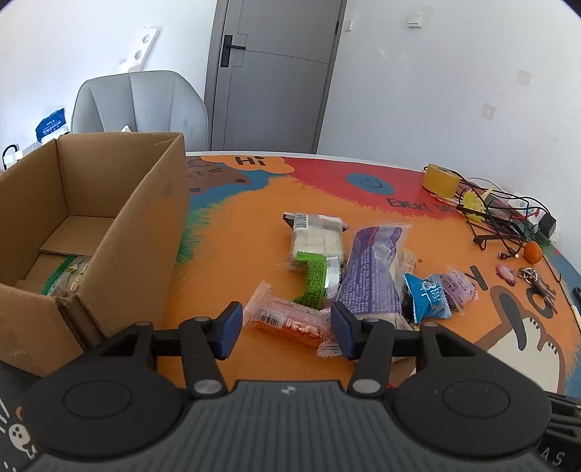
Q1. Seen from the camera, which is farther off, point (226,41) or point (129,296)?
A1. Point (226,41).

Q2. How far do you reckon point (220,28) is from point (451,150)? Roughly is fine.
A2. About 1538 mm.

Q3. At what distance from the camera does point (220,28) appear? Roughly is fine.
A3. About 1292 mm.

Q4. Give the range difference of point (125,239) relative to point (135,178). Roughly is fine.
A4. About -124 mm.

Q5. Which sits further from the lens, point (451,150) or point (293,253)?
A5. Point (451,150).

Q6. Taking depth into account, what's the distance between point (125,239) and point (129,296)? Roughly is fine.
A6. About 26 mm.

